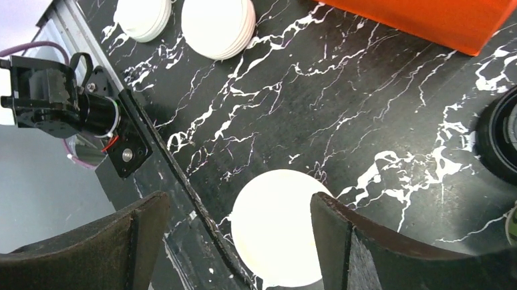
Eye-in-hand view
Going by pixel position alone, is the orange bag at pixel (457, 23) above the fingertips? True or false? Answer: true
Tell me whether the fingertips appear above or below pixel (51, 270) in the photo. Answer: above
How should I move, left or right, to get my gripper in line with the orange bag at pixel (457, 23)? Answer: right
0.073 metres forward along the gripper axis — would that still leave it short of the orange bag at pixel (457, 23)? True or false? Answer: true
